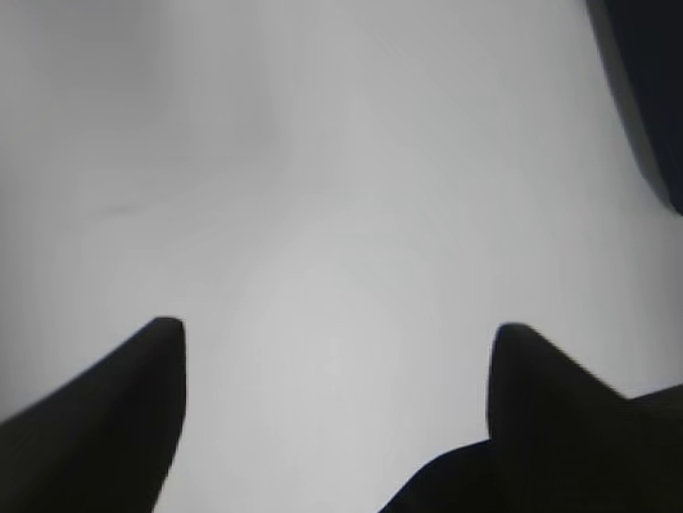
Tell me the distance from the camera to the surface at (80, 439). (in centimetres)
7.6 centimetres.

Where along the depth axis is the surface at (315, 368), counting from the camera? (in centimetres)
33.3 centimetres.

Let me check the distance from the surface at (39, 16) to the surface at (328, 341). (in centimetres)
21.4 centimetres.

